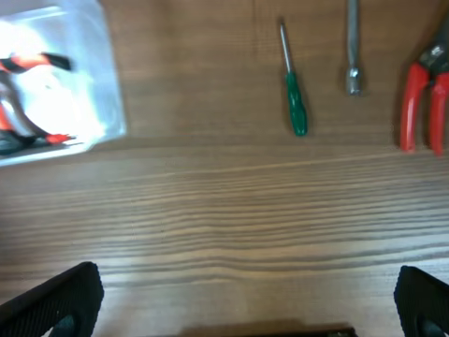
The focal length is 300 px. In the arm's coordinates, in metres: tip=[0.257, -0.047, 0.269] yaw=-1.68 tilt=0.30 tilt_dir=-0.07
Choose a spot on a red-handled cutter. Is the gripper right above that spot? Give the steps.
Red-handled cutter: pixel (432, 73)
Where the gripper would land: (252, 167)
Gap right in the picture ~ 0.202 m
Gap up in the picture ~ 0.110 m
Picture right, in the arm's axes = (cos(yaw), sin(yaw)) = (cos(-1.68), sin(-1.68)) = (-0.109, -0.994)
Picture up, in the arm's axes = (-sin(yaw), cos(yaw)) = (0.994, -0.109)
Move = gap right * picture right + gap up * picture up = 0.202 * (-0.109, -0.994) + 0.110 * (0.994, -0.109) = (0.087, -0.213) m
Target = tip + move = (0.257, -0.047) + (0.087, -0.213) = (0.344, -0.260) m
Length of the move = sqrt(0.087**2 + (-0.213)**2) = 0.230 m
Lined up (within 0.02 m)? 0.230 >= 0.02, so no
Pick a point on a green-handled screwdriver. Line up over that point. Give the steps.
Green-handled screwdriver: pixel (295, 99)
Where the gripper would land: (252, 167)
Gap right in the picture ~ 0.049 m
Gap up in the picture ~ 0.080 m
Picture right, in the arm's axes = (cos(yaw), sin(yaw)) = (cos(-1.68), sin(-1.68)) = (-0.109, -0.994)
Picture up, in the arm's axes = (-sin(yaw), cos(yaw)) = (0.994, -0.109)
Move = gap right * picture right + gap up * picture up = 0.049 * (-0.109, -0.994) + 0.080 * (0.994, -0.109) = (0.074, -0.057) m
Target = tip + move = (0.257, -0.047) + (0.074, -0.057) = (0.331, -0.104) m
Length of the move = sqrt(0.074**2 + (-0.057)**2) = 0.093 m
Lined up before the move (within 0.02 m)? 0.093 >= 0.02, so no
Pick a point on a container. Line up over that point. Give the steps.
Container: pixel (65, 102)
Where the gripper would land: (252, 167)
Gap right in the picture ~ -0.232 m
Gap up in the picture ~ 0.079 m
Picture right, in the arm's axes = (cos(yaw), sin(yaw)) = (cos(-1.68), sin(-1.68)) = (-0.109, -0.994)
Picture up, in the arm's axes = (-sin(yaw), cos(yaw)) = (0.994, -0.109)
Move = gap right * picture right + gap up * picture up = -0.232 * (-0.109, -0.994) + 0.079 * (0.994, -0.109) = (0.104, 0.222) m
Target = tip + move = (0.257, -0.047) + (0.104, 0.222) = (0.361, 0.175) m
Length of the move = sqrt(0.104**2 + 0.222**2) = 0.245 m
Lined up before the move (within 0.02 m)? 0.245 >= 0.02, so no
